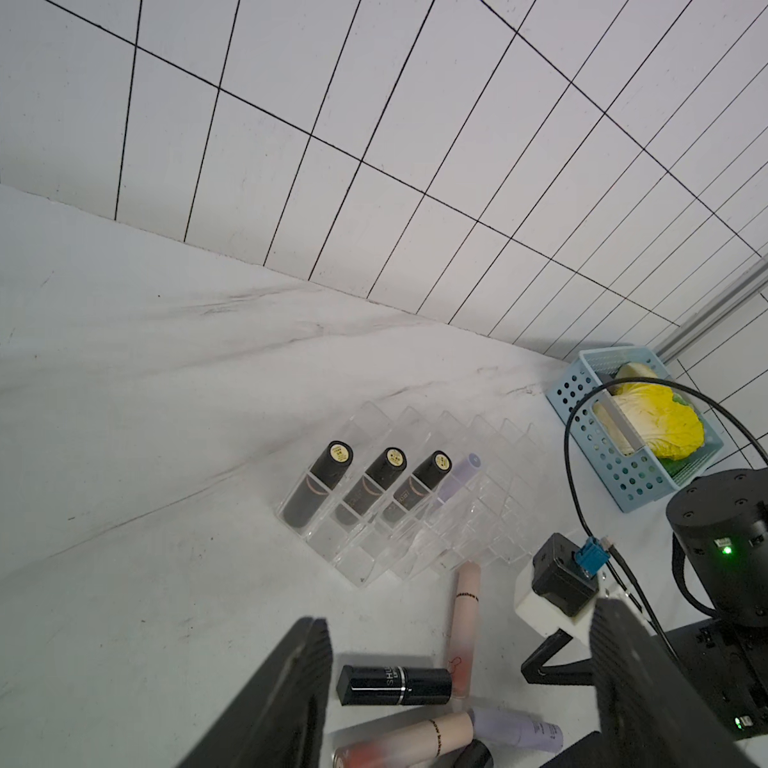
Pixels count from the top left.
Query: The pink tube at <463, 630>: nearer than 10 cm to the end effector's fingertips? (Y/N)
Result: N
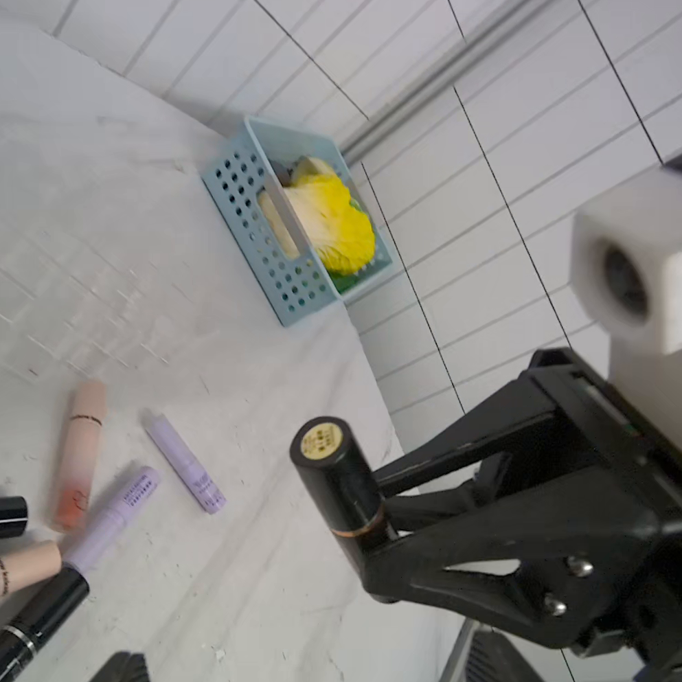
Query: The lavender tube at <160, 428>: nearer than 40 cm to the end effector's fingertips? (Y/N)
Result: Y
